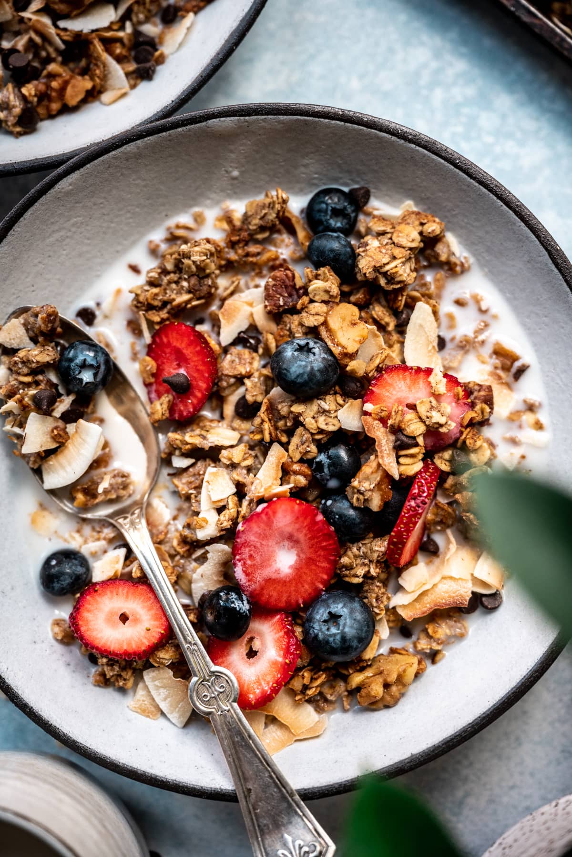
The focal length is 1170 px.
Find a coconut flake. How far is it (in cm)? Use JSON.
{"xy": [73, 456], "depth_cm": 29.7}
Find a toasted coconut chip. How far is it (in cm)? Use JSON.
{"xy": [438, 598], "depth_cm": 29.6}
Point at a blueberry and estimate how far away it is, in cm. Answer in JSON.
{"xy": [338, 625], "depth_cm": 28.1}
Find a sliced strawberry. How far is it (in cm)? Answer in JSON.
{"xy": [285, 553], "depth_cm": 28.8}
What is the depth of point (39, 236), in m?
0.303
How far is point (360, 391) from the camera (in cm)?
29.2
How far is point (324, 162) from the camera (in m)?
0.308
